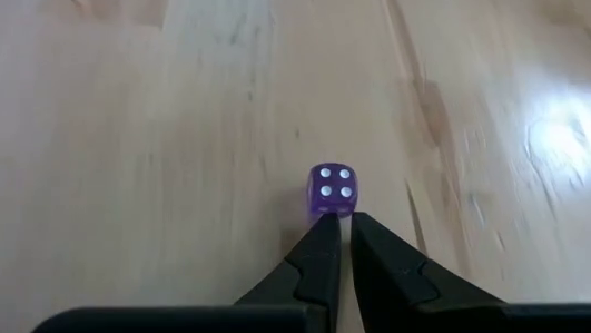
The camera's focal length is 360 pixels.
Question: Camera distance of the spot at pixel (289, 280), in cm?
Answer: About 6.7 cm from the camera.

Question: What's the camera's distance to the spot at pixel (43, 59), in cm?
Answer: Approximately 12.4 cm.

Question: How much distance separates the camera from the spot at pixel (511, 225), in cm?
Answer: 11.9 cm.

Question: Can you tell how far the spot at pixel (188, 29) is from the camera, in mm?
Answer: Roughly 140 mm from the viewpoint.

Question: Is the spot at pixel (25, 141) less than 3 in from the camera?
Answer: No

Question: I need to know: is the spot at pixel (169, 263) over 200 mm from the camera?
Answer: No

